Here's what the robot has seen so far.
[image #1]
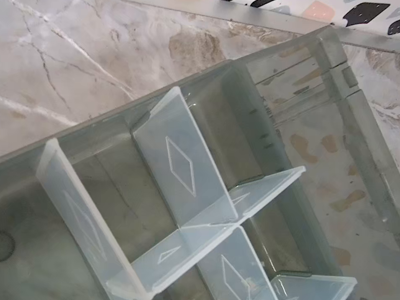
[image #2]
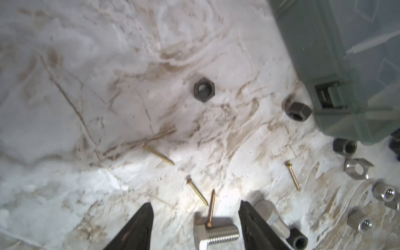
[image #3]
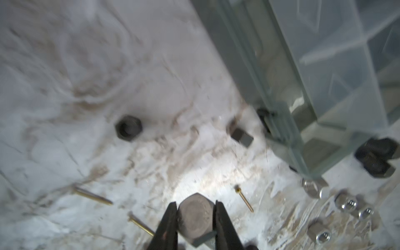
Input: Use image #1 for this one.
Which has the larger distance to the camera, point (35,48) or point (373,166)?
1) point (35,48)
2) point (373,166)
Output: 2) point (373,166)
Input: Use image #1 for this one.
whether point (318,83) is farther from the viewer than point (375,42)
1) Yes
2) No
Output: 2) No
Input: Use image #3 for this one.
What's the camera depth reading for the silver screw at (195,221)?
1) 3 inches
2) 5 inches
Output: 1) 3 inches
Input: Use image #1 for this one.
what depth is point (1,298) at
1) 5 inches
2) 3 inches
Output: 1) 5 inches
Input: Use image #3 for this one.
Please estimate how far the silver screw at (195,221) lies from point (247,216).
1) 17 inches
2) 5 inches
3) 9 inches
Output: 2) 5 inches
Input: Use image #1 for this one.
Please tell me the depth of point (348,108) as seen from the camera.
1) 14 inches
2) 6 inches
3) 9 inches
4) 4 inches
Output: 1) 14 inches
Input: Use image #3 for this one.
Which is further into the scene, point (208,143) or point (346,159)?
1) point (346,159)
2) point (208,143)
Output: 1) point (346,159)
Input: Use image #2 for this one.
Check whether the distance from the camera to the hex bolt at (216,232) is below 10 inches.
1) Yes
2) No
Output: 1) Yes
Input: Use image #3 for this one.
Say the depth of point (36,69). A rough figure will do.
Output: 5 inches
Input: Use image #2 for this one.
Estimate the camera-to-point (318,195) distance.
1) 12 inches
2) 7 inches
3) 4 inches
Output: 2) 7 inches
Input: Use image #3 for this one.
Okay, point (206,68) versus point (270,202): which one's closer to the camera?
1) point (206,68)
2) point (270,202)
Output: 1) point (206,68)
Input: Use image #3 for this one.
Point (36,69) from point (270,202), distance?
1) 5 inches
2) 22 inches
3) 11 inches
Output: 3) 11 inches
